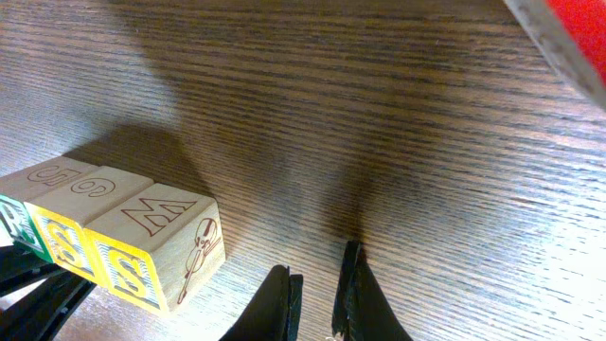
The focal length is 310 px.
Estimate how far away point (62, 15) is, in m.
0.103
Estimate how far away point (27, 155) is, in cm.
15.6
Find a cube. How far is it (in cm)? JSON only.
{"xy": [154, 238], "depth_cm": 9.1}
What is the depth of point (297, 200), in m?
0.095
